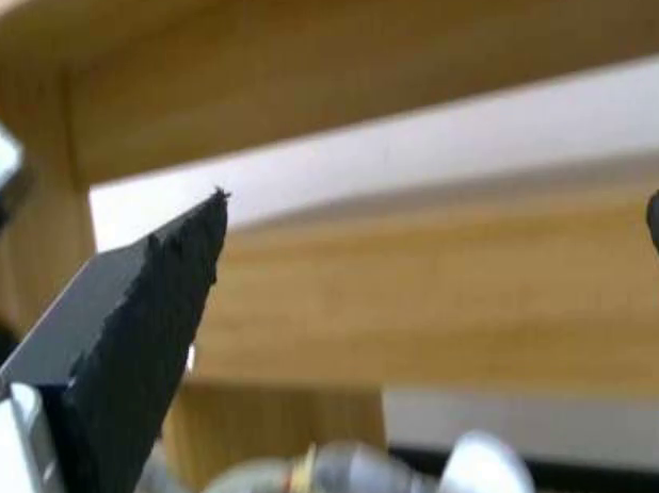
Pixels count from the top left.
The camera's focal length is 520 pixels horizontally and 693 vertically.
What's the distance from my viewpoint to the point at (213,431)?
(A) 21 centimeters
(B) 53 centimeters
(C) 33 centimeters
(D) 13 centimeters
(B) 53 centimeters
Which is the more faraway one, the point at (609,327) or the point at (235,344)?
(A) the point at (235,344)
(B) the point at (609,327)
(A) the point at (235,344)
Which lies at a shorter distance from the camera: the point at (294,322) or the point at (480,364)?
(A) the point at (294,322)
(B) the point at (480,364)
(B) the point at (480,364)
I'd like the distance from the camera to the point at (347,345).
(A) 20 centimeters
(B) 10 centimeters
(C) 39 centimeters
(C) 39 centimeters
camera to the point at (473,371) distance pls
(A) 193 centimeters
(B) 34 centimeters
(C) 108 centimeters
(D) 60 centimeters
(B) 34 centimeters
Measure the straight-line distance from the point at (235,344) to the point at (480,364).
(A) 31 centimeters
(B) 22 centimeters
(B) 22 centimeters
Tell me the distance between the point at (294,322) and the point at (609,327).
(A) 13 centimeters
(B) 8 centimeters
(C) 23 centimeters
(C) 23 centimeters
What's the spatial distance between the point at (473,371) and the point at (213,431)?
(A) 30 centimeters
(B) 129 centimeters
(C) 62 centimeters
(A) 30 centimeters
